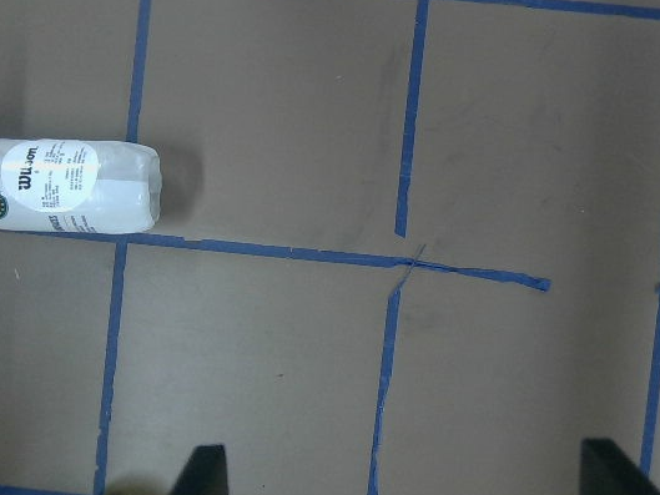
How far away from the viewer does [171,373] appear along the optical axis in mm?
515

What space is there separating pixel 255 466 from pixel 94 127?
1.082 feet

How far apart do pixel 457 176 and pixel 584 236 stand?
123 millimetres

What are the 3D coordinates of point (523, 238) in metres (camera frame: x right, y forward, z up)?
(0.169, 0.500, 0.008)

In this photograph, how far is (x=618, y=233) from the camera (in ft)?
1.626

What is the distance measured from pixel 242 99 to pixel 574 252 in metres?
0.320

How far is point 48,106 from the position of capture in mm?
520

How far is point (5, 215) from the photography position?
456 millimetres

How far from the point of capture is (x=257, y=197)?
51.1 centimetres

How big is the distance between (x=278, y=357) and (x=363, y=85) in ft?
0.818

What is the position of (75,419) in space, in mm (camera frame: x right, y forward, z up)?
(-223, 519, -151)

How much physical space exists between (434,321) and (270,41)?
28.4cm

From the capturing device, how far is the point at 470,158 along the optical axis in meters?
0.502

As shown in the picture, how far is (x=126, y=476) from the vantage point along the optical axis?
516mm

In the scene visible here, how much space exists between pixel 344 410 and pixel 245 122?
26.7cm

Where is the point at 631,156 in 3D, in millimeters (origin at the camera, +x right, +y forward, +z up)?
(264, 495, 80)

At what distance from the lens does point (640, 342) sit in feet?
1.623

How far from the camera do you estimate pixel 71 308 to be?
51.9 cm
